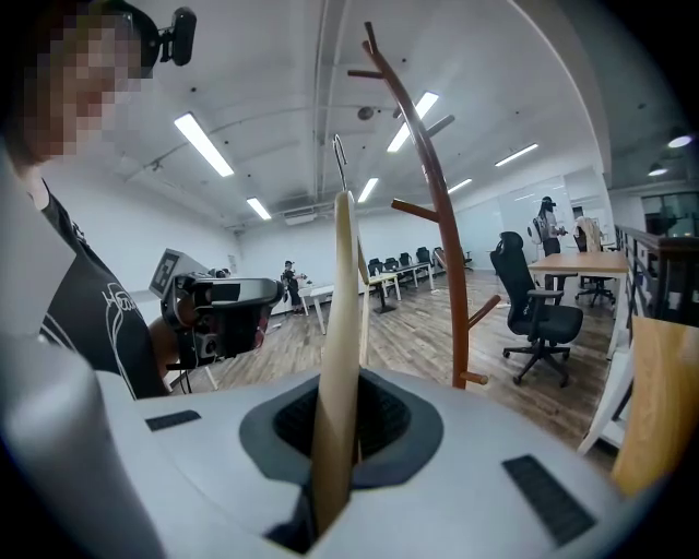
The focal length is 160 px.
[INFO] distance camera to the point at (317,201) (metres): 4.5
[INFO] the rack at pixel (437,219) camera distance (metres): 0.3
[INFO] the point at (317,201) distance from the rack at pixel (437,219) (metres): 4.9
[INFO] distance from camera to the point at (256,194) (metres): 3.4
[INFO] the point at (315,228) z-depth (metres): 5.0
